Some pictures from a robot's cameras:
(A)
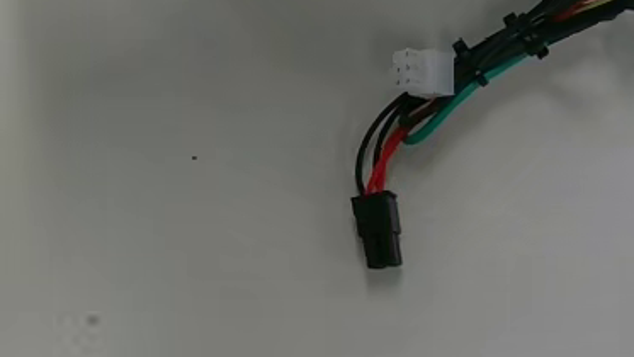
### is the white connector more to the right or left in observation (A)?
right

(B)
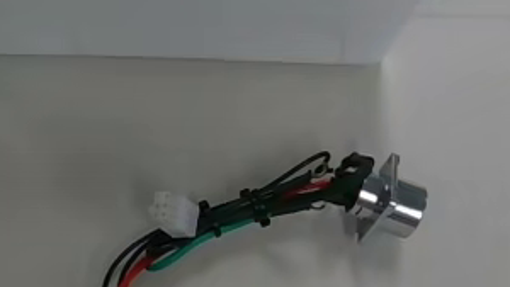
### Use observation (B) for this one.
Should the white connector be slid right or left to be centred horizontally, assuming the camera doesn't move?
right

